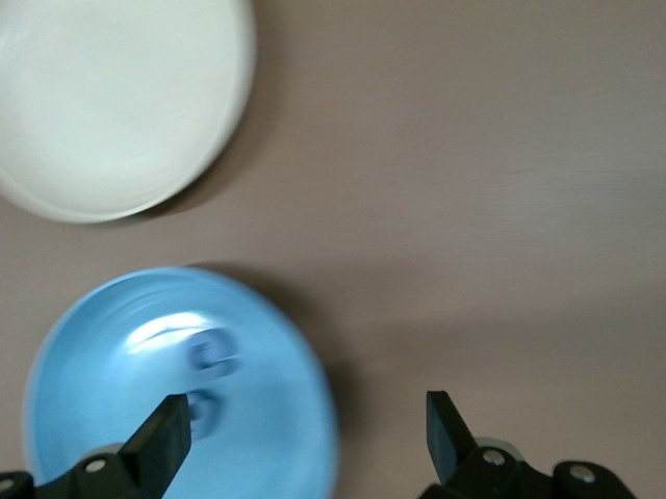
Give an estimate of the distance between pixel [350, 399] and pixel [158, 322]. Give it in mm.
Best guess: 131 mm.

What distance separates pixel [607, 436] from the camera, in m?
I'd estimate 0.223 m.

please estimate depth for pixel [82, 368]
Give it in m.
0.257 m from the camera.

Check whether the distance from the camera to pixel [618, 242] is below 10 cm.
no

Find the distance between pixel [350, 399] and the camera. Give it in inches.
Around 9.7 in.

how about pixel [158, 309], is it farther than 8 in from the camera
yes

